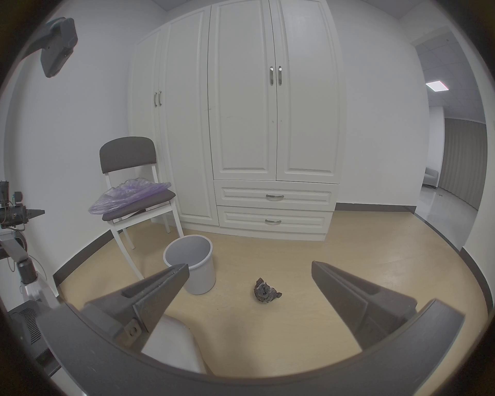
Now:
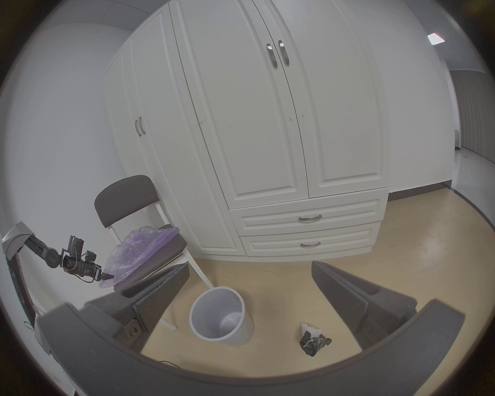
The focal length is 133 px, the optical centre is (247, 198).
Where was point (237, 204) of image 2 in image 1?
[221, 176]
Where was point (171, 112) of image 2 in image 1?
[189, 95]
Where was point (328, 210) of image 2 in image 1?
[289, 193]
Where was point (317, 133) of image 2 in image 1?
[289, 134]
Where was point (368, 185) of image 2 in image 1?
[322, 179]
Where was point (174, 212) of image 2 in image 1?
[165, 176]
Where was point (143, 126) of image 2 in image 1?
[161, 99]
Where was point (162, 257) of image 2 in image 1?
[153, 200]
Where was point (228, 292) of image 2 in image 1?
[200, 238]
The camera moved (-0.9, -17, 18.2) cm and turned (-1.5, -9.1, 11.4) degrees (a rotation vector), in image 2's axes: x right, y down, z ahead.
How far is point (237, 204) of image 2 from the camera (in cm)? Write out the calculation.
Same point in image 1: (221, 176)
Lens distortion: small
Corrected for the turn = (221, 176) rotated by (1.5, 9.1, -11.4) degrees = (238, 176)
Shift in y = 176 - 204 = -28 px
Pixels from centre = 176 - 198 = -22 px
Depth = (focal length * move down - pixels from centre * move ahead) / shift = (133 * (-17) - (-22) * 18.2) / (-28) = (-2261 - (-400.4)) / (-28) = -1860.6 / (-28) = 66.5 cm
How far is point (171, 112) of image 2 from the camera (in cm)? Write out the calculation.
Same point in image 1: (189, 95)
Lens distortion: too large to triangulate
Depth: about 52.8 cm
